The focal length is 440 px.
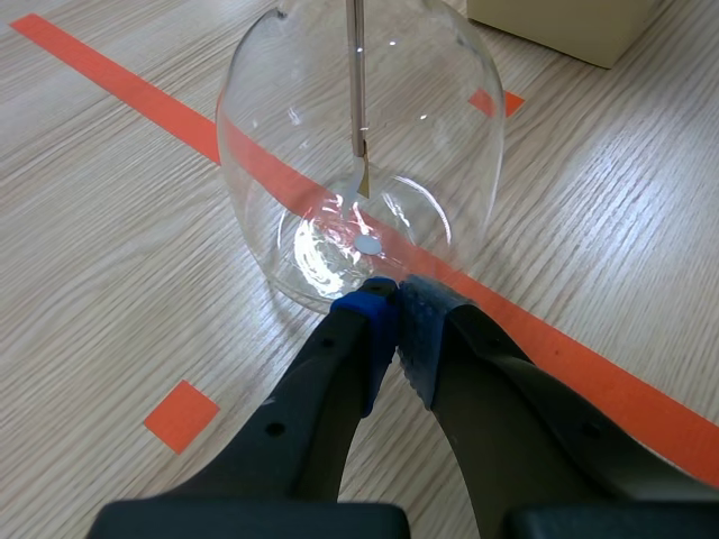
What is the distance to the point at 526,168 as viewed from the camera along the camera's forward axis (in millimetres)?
209

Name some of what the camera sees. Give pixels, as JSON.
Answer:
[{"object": "foil", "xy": [362, 175]}, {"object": "glass flask", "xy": [360, 146]}, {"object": "rod", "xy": [354, 80]}]

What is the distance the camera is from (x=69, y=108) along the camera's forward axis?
253 mm

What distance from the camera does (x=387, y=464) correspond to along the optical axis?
144 millimetres

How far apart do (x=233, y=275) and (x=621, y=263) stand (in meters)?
0.160

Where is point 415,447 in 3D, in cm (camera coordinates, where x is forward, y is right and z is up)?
(14.6, 1.7, -5.6)

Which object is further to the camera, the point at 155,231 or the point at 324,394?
the point at 155,231

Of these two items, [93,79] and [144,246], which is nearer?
[144,246]

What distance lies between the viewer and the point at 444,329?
0.101 metres

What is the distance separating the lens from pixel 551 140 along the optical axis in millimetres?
218

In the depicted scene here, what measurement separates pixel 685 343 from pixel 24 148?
0.325 meters

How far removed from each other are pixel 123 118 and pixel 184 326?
0.145m

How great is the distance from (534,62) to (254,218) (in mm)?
185

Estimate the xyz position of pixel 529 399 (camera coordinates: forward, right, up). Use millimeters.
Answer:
(73, 28, -20)

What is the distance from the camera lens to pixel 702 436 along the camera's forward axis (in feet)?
0.466

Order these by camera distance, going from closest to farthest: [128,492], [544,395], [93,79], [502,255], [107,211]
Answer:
[544,395] < [128,492] < [502,255] < [107,211] < [93,79]

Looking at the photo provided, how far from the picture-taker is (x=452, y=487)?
0.456 feet

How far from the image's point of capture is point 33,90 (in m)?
0.265
